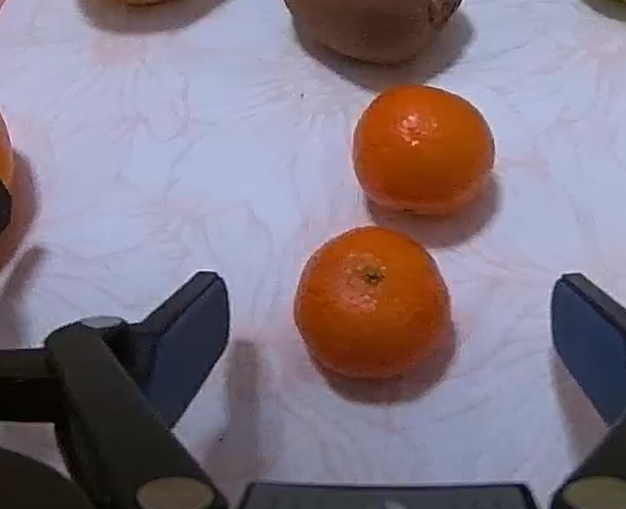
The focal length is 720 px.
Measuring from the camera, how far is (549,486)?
0.514ft

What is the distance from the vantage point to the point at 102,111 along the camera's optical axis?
0.238 meters

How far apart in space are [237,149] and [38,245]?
0.226 ft

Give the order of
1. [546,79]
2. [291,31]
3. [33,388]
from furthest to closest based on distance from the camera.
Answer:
[291,31]
[546,79]
[33,388]

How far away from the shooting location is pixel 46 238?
0.212m

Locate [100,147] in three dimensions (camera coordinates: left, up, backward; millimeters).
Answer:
(70, 33, -230)

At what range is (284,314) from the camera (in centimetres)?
19.1

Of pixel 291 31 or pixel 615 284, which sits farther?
pixel 291 31

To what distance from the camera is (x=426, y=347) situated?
0.164 metres

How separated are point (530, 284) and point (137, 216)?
0.374 ft

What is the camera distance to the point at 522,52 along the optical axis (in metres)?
0.232

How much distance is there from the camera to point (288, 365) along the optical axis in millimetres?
183

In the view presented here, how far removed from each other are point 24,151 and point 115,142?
0.034 m

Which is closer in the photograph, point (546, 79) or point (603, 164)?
point (603, 164)

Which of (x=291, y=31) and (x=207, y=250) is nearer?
(x=207, y=250)

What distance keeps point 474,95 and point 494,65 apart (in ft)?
0.050

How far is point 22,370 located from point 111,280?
0.373 ft

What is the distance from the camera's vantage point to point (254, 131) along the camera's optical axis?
22.6cm

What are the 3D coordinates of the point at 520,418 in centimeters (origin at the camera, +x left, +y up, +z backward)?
(-4.8, -4.1, -16.7)

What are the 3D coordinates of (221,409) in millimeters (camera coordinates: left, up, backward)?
(23, -39, -178)

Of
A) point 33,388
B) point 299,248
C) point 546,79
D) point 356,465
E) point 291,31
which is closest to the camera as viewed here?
point 33,388

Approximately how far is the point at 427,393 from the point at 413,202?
49mm

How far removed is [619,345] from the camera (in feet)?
0.346
